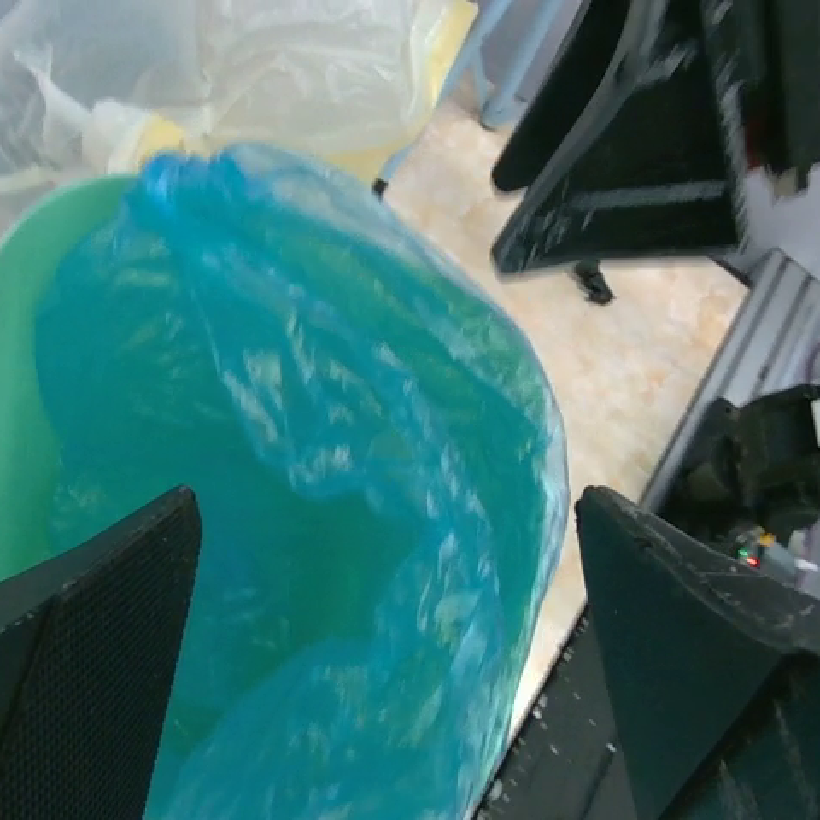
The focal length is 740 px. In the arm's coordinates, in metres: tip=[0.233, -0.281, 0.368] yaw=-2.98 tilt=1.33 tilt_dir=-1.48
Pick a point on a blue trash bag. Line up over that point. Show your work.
Blue trash bag: at (284, 368)
Going straight down, the gripper lands at: (229, 681)
Offset right in the picture ≈ -0.013 m (measured parallel to the ground, though from here the point appears right of the landing spot)
Offset up in the picture ≈ 0.076 m
Picture right, in the arm's axes = (cos(yaw), sin(yaw)) = (cos(-2.98), sin(-2.98)) = (-0.987, -0.161)
Picture up, in the arm's axes = (-sin(yaw), cos(yaw)) = (0.161, -0.987)
Move = offset right × picture right + offset up × picture up = -0.013 × (-0.987, -0.161) + 0.076 × (0.161, -0.987) = (0.025, -0.073) m
Target = tip + move = (0.233, -0.281) + (0.025, -0.073) = (0.258, -0.354) m
Distance to move = √(0.025² + (-0.073)²) = 0.077 m
Lined up before the move (within 0.02 m)? 0.077 ≥ 0.02, so no
